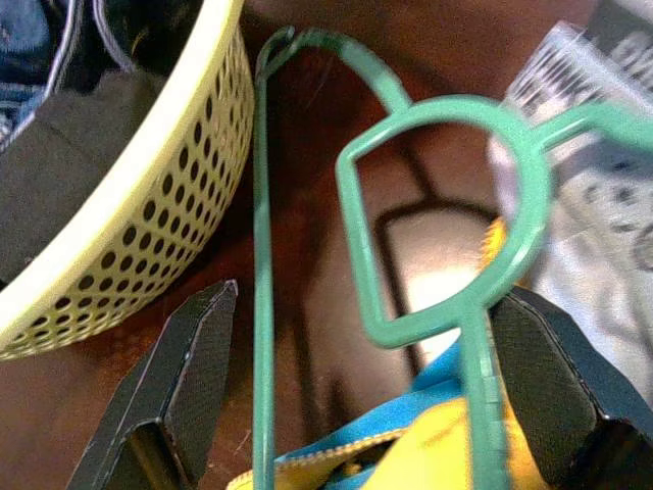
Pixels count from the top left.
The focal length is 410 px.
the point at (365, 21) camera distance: 23 centimeters.
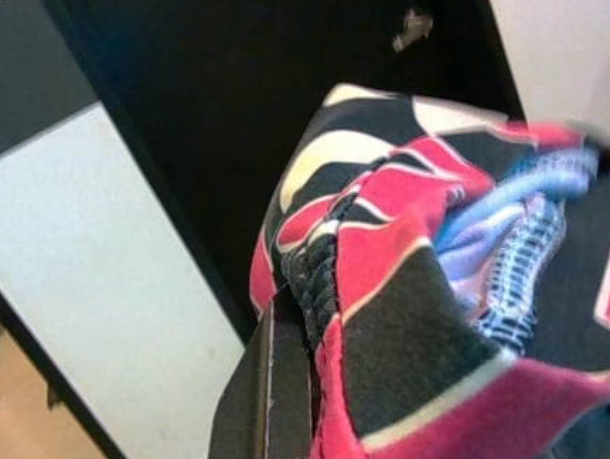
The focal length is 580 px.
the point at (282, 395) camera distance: 7 centimeters.
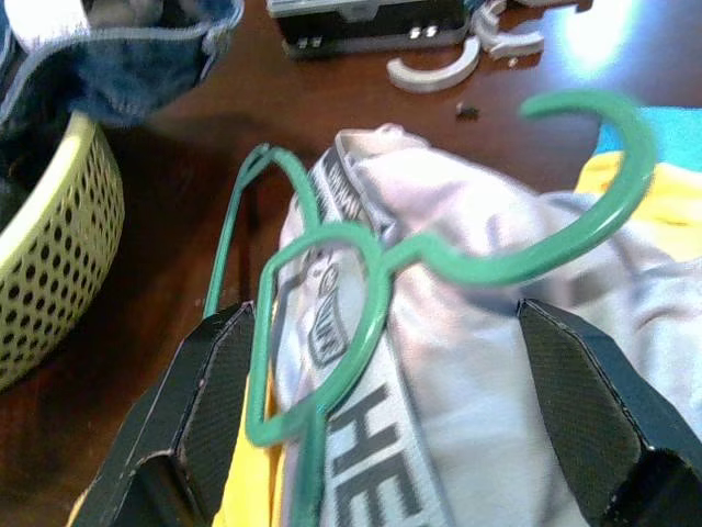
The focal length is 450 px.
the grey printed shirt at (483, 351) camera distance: 11 centimeters.
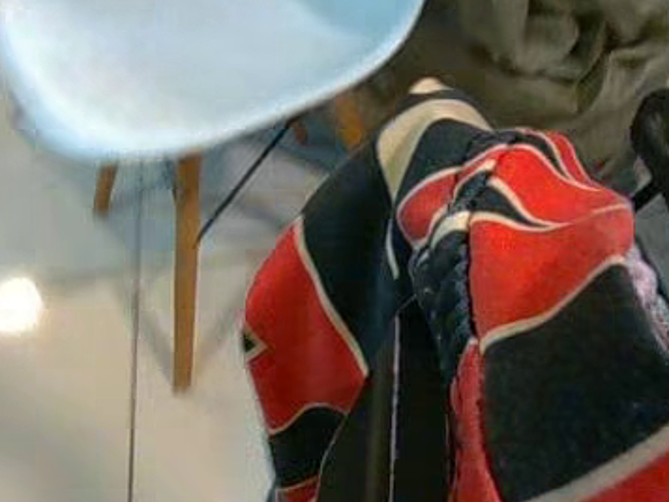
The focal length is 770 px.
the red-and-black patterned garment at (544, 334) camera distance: 7 centimeters.
